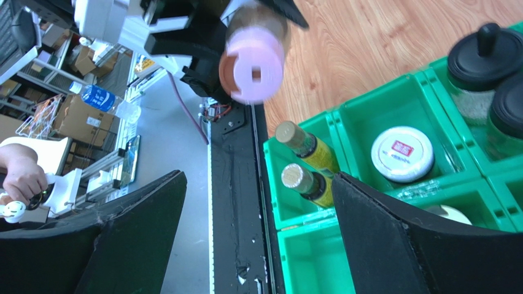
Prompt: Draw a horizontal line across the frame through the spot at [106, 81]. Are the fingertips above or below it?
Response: The fingertips appear below the spot at [106, 81] in the frame.

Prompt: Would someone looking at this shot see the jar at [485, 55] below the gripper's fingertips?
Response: No.

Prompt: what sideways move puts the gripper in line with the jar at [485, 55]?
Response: The sideways correction needed to align the end effector with the jar at [485, 55] is 0.222 metres right.

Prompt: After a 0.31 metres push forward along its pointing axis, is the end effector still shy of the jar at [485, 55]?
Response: No

